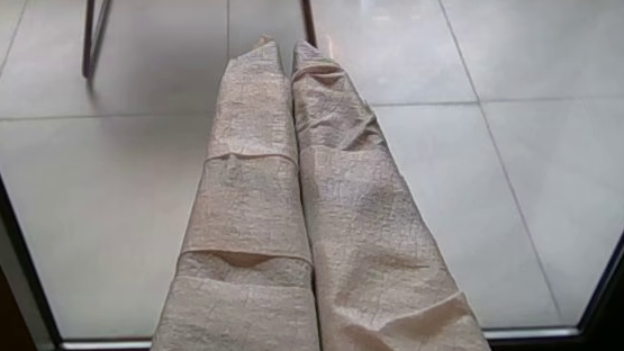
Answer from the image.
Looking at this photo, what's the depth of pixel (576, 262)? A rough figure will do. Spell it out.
One hundred twenty-three centimetres.
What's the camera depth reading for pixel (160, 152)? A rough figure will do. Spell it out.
One hundred thirty-eight centimetres.
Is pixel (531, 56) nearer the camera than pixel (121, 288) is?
Nope.
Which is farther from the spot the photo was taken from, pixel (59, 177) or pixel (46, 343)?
Pixel (59, 177).
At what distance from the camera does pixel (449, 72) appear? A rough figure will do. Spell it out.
One hundred forty-nine centimetres.
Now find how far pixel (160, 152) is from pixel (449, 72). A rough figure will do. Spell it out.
Fifty-nine centimetres.
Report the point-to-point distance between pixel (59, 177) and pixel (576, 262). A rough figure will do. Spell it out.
Ninety-one centimetres.
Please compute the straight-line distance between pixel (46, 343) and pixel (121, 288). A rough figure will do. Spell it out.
Sixteen centimetres.
